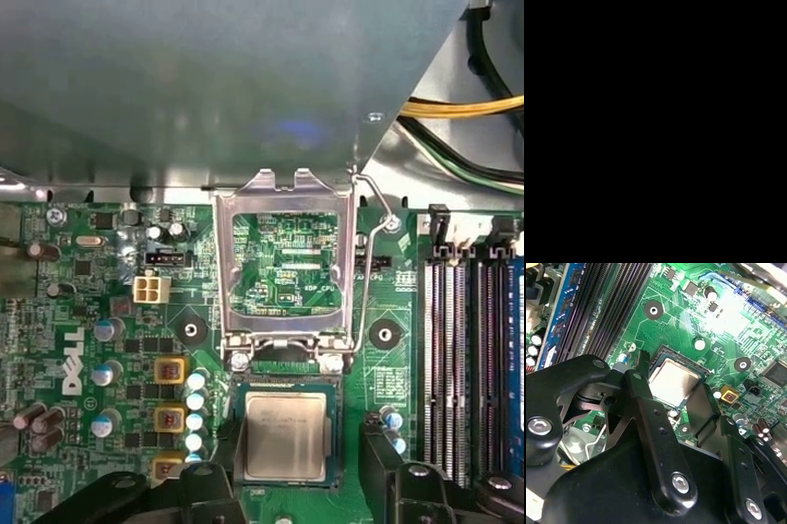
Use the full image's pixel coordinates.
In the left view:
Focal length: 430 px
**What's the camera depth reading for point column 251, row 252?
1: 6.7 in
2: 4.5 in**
1

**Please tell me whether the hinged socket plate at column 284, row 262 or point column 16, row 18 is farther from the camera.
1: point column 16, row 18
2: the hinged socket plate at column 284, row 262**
2

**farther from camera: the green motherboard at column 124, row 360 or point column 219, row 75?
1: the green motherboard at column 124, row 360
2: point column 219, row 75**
1

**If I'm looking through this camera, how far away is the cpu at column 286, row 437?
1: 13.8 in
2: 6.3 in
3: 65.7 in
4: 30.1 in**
2

